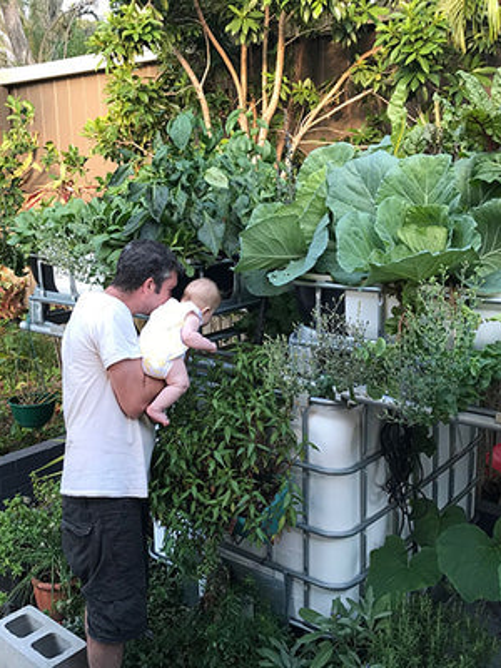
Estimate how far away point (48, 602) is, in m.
2.750
